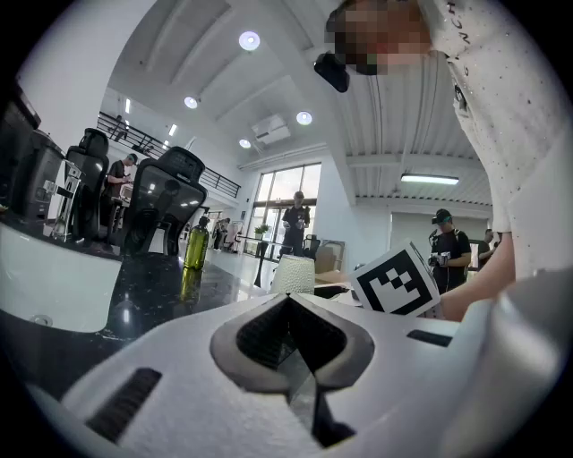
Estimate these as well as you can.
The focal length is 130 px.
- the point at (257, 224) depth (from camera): 5.17 m.
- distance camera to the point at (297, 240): 2.00 m.
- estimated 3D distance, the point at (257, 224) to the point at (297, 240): 3.46 m.
